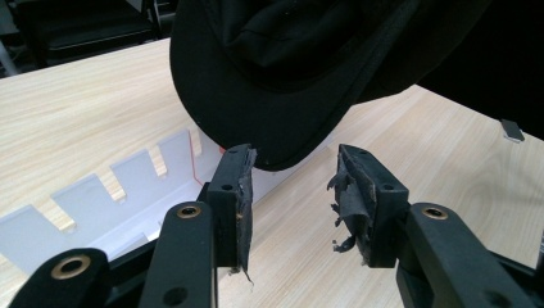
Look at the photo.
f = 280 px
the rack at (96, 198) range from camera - 8.0 inches.
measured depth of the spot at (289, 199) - 11.1 inches.
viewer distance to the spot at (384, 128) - 15.1 inches.
